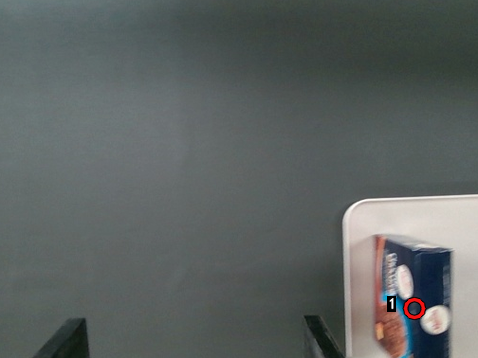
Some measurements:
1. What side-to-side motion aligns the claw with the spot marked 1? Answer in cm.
Laterally, the spot marked 1 lies away from the gripper tips by 23.5 cm right.
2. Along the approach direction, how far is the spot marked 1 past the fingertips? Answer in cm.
In the gripper's forward direction, the gap from the tips to the spot marked 1 measures 23.4 cm.
